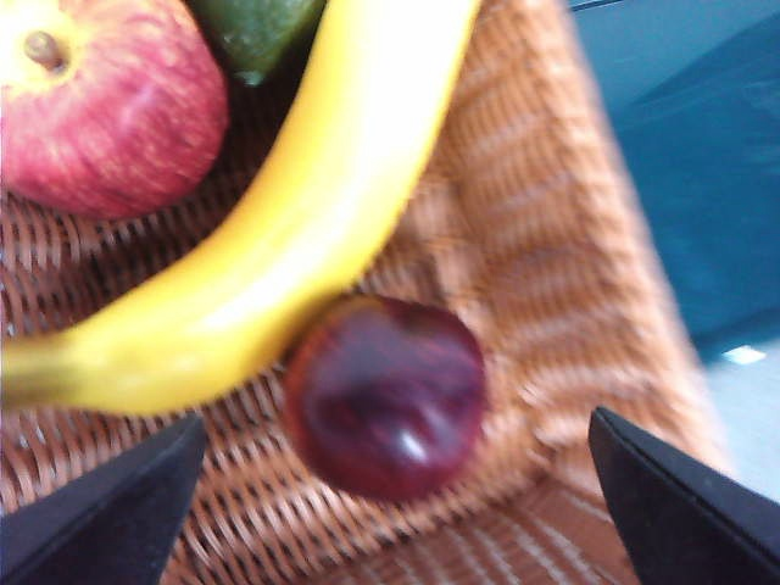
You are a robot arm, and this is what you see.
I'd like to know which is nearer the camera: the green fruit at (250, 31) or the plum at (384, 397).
The plum

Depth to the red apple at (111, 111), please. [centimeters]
13.2 centimeters

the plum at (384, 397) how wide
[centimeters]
5.5 centimeters

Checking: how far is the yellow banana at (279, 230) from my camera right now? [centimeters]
15.5 centimeters

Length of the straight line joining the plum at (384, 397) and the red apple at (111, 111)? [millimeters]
95 millimeters

